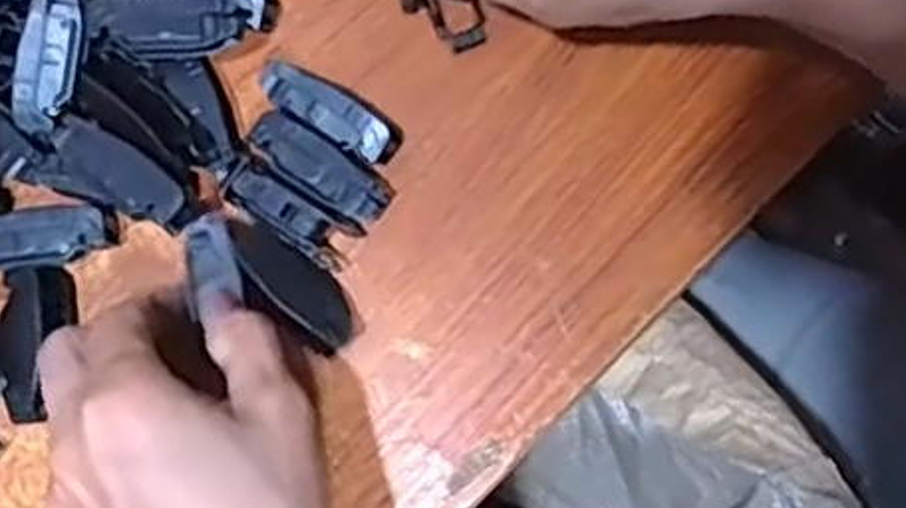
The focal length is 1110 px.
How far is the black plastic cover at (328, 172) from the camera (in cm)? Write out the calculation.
Opposite edges: (253, 127), (383, 216)
True size ≈ 5.2 cm
Size in the image = √((383 - 253)² + (216 - 127)²) = 158 px
Distance from the camera = focal length · true size / size in the image = 1110 · 5.2 / 158 = 36.5 cm
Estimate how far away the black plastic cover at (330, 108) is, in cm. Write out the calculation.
Opposite edges: (263, 70), (396, 152)
True size ≈ 5.3 cm
Size in the image = √((396 - 263)² + (152 - 70)²) = 156 px
Distance from the camera = focal length · true size / size in the image = 1110 · 5.3 / 156 = 37.7 cm
